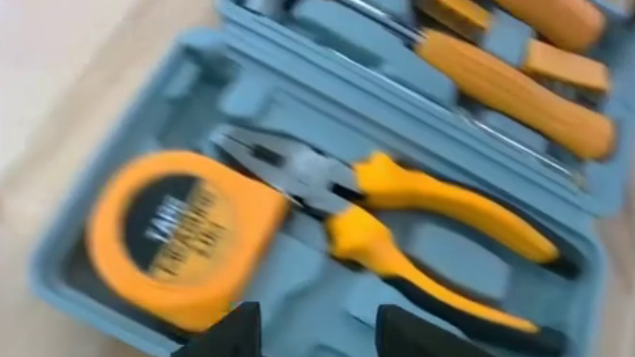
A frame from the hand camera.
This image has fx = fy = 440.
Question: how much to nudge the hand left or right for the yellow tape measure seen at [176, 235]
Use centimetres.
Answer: It's 4.8 centimetres left.

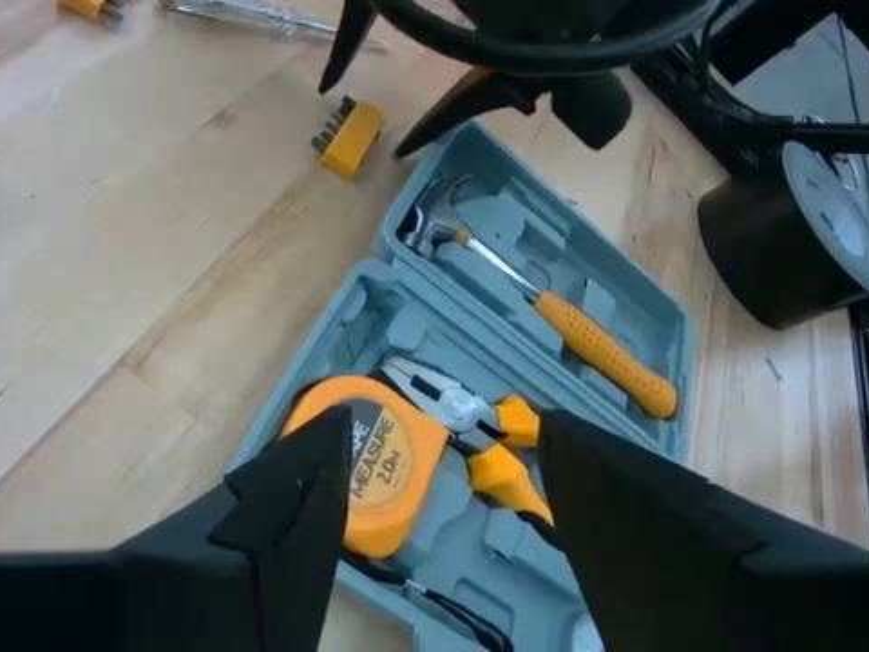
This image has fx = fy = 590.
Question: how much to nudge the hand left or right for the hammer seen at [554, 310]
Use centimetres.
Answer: It's 6.9 centimetres right.

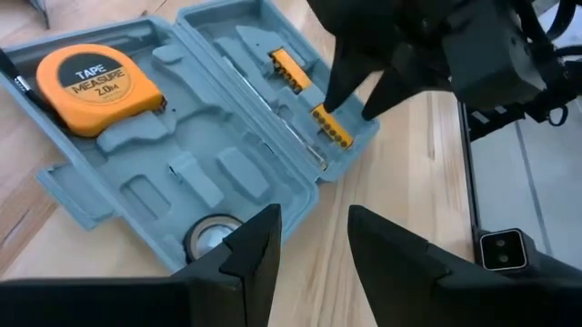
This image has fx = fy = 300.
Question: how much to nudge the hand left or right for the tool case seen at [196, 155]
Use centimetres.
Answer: It's 8.3 centimetres left.

